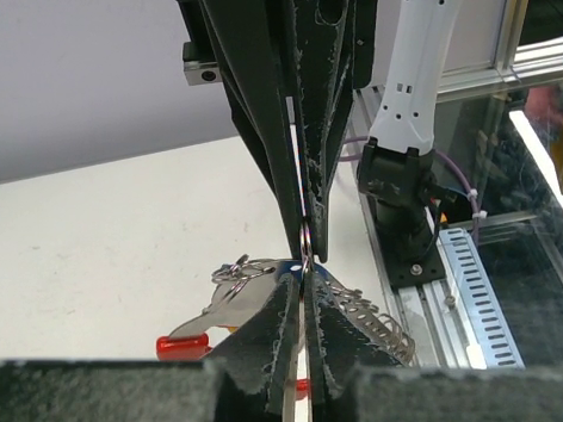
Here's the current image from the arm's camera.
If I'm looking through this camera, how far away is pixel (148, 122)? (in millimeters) approx. 834 millimeters
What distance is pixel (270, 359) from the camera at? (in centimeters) approx. 8.3 centimeters
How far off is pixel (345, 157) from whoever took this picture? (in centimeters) approx. 71.9 centimeters
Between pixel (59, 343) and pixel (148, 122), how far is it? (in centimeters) approx. 40.0 centimeters
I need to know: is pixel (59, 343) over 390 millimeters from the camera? yes
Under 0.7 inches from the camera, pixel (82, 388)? no
